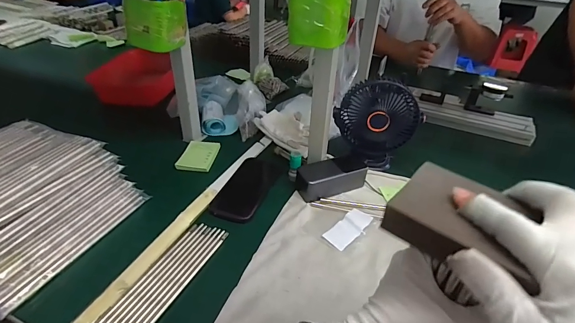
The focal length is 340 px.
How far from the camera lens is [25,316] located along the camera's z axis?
1.478 ft

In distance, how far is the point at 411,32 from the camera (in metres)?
1.34

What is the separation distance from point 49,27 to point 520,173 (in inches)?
77.51

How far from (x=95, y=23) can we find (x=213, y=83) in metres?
1.14

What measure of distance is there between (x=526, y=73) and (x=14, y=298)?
1.80m

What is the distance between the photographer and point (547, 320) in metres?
0.17

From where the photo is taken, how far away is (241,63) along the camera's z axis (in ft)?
4.09

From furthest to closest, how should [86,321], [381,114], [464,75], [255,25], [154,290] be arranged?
[464,75] → [255,25] → [381,114] → [154,290] → [86,321]

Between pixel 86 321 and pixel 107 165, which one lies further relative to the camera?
pixel 107 165

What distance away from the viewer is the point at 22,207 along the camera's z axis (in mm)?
444

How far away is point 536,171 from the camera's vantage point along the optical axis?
0.88m

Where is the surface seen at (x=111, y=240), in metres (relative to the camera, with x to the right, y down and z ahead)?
(-0.287, 0.129, 0.553)

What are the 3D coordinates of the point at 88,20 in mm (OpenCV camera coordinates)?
(-945, -670, 1609)

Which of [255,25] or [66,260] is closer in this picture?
[66,260]

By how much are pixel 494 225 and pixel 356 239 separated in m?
0.36

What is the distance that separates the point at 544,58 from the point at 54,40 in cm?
205.2

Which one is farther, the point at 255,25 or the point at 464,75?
the point at 464,75

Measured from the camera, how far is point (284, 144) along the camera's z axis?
771mm

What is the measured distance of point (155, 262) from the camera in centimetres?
51.2

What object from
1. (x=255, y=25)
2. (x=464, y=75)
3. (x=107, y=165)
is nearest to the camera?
(x=107, y=165)

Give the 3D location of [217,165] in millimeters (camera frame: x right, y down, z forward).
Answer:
(-147, 9, 711)

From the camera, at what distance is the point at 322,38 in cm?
45.3

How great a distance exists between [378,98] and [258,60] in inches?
17.95
